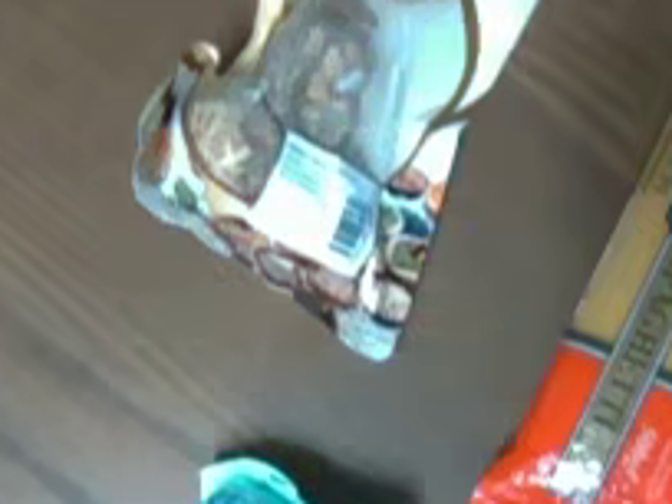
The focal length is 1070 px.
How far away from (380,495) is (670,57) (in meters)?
0.211

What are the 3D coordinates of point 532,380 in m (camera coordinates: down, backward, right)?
(0.051, -0.419, 0.077)

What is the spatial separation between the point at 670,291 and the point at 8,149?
0.273 m

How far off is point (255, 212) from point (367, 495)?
119mm

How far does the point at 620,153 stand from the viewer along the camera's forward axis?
433mm

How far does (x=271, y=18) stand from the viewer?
431mm

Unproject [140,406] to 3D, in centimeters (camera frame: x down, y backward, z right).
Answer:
(6.3, -43.0, -7.9)

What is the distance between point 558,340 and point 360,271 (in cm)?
8.3

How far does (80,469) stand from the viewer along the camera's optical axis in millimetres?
428

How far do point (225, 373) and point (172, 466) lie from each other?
0.042 m

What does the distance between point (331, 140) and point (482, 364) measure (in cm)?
10.6

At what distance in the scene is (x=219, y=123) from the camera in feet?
1.307

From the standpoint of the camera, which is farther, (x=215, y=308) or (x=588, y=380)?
(x=215, y=308)

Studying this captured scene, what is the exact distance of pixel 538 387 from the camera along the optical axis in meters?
0.418

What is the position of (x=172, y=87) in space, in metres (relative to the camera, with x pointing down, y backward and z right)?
(-0.061, -0.404, -0.061)

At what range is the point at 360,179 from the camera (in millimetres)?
421

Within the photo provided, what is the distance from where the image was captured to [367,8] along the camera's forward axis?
42.3 centimetres

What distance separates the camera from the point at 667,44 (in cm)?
43.9

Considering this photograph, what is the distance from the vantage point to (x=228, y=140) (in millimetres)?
399
